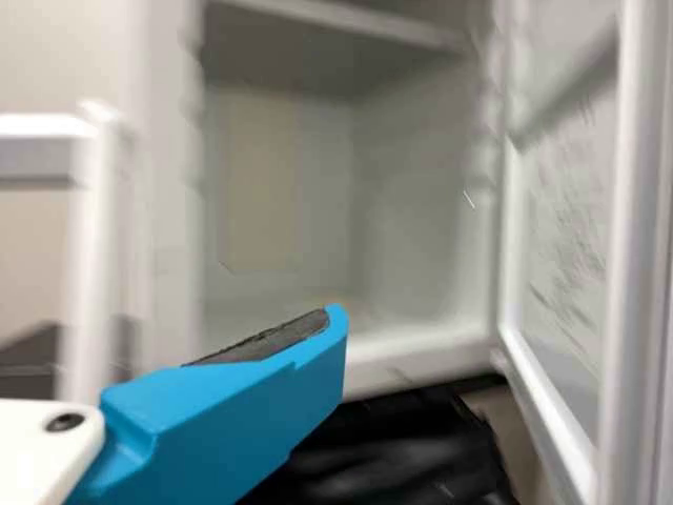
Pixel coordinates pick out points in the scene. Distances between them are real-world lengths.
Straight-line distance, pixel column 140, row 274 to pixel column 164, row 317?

3.2 cm

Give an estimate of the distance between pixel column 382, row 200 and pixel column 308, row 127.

13.9 cm

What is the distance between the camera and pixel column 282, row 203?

62.3 cm

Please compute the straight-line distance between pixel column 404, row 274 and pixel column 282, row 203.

18.6 cm

